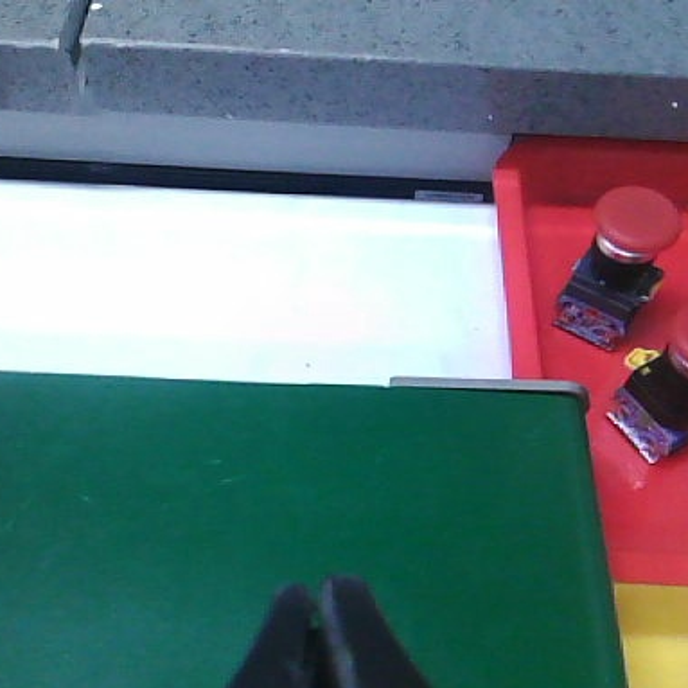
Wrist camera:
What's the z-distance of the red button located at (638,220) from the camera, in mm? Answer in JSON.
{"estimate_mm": 385}

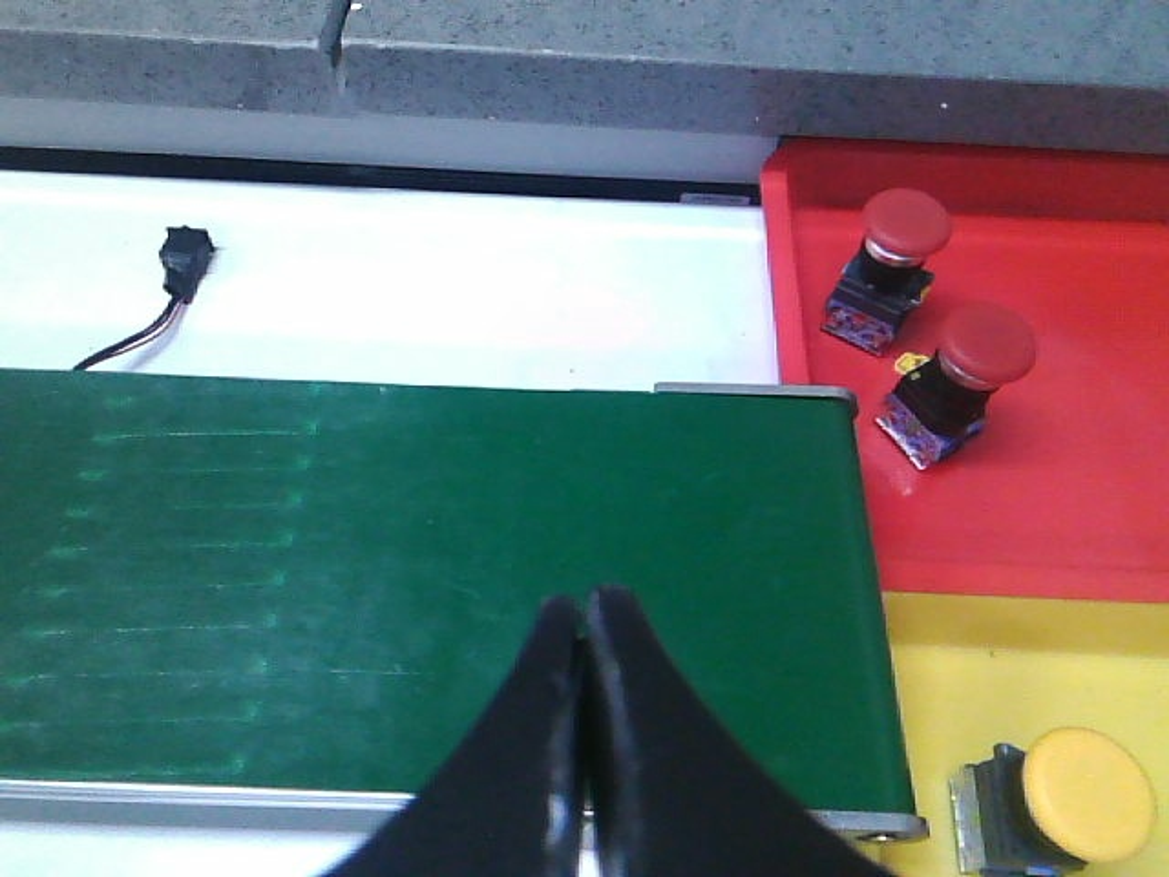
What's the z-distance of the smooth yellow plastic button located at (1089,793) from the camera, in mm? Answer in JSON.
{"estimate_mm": 265}

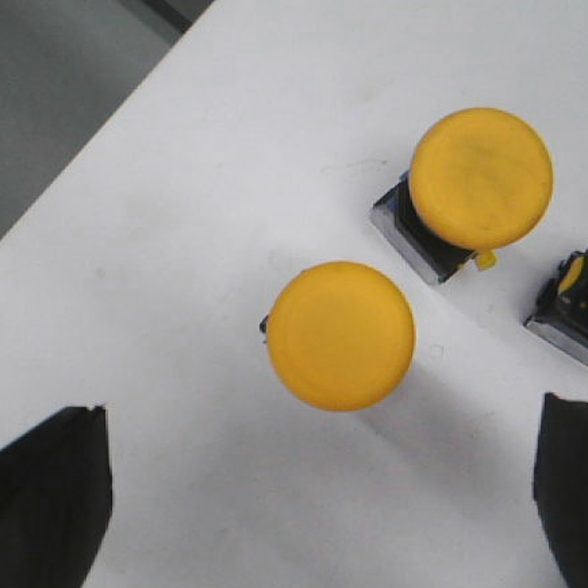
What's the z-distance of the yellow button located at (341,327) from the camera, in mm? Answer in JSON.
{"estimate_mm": 168}

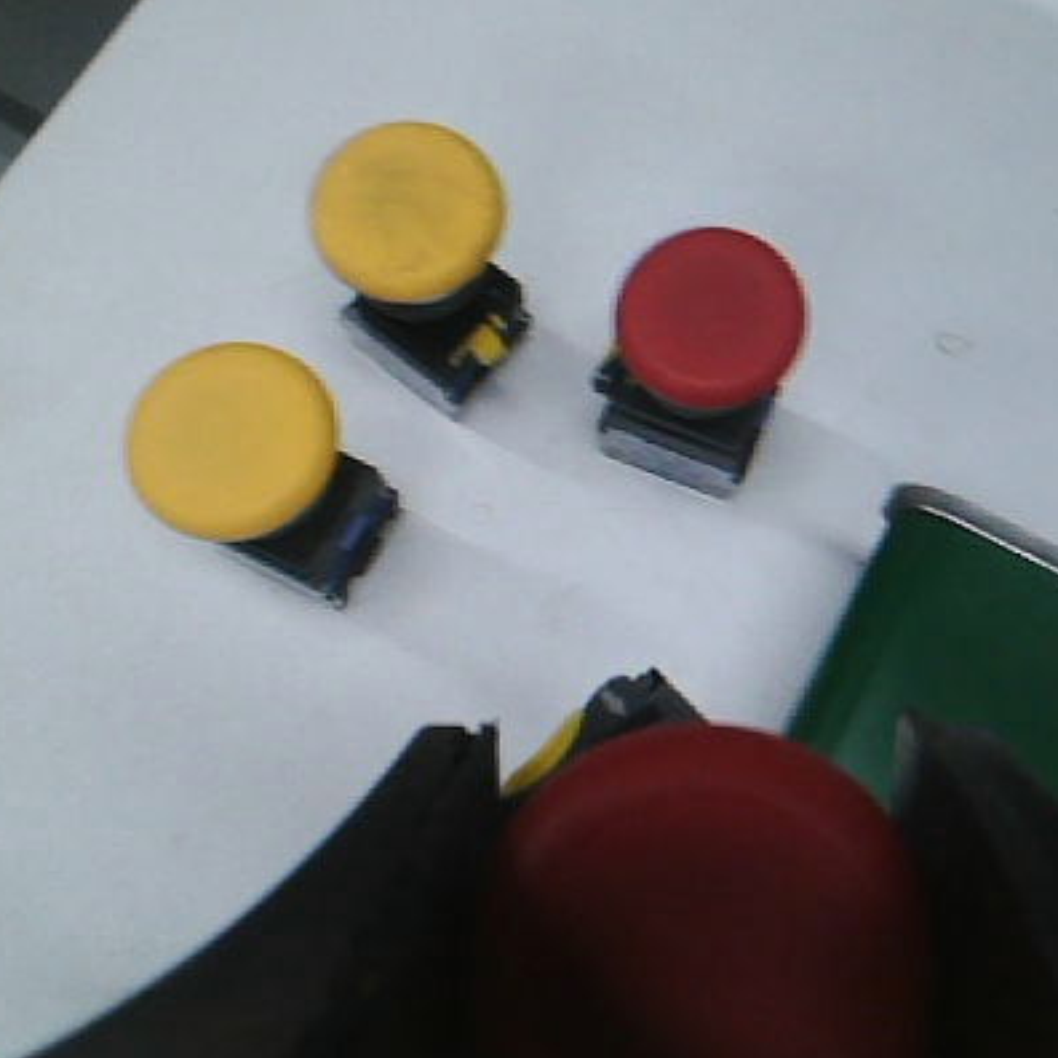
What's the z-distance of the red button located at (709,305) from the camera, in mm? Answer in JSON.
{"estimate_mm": 255}

